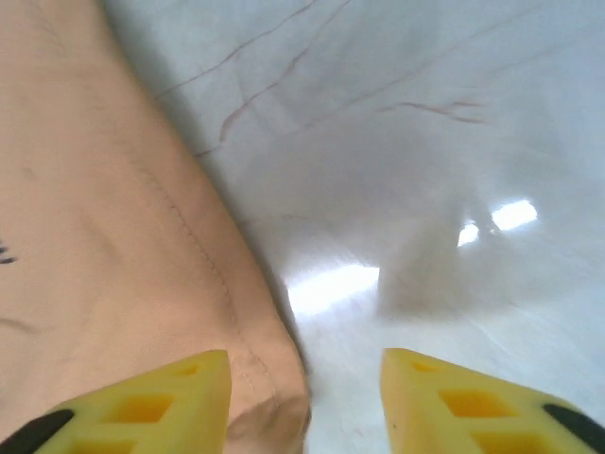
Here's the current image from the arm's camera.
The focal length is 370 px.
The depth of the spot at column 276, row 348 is 11.1 cm.
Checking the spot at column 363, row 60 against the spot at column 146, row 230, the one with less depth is the spot at column 363, row 60.
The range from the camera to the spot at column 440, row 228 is 9.0 cm.
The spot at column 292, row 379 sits 11.6 cm from the camera.
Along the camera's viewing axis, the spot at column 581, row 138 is 7.7 cm out.
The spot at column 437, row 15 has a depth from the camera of 7.2 cm.
